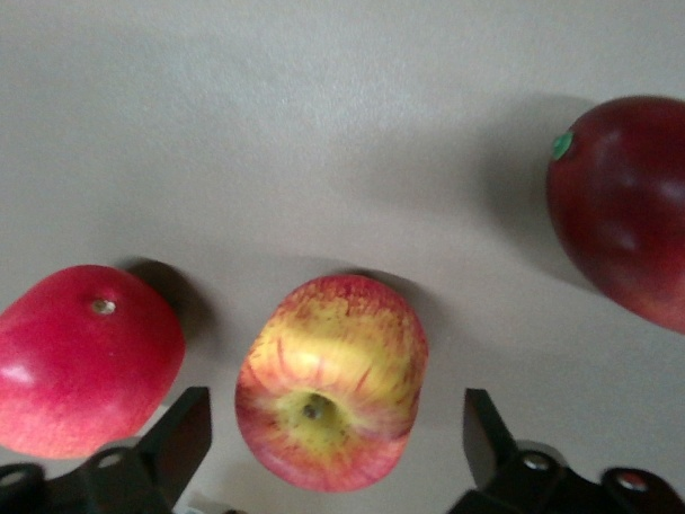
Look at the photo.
Query: Before approaching the plain pinkish-red round fruit at (81,357), how far must I move horizontally and vertically to be lined up? In inches, please.
Result: The offset is 3.7 inches to the left and 0.9 inches up.
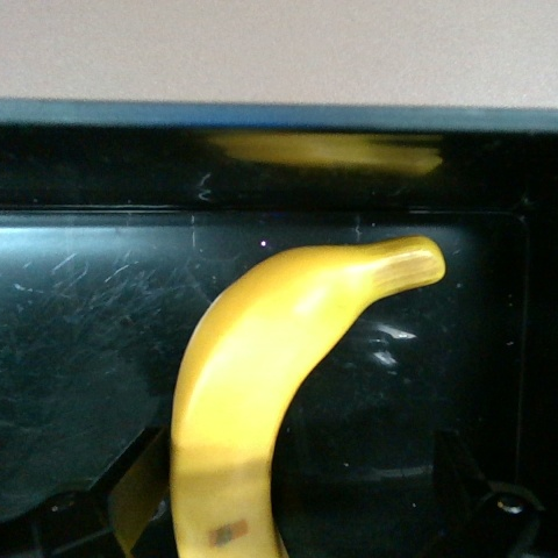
Query: Before approaching the banana at (267,349), how far must I move horizontally and vertically to be lined up? In inches, please.
Result: The offset is 0.3 inches to the left and 1.8 inches up.
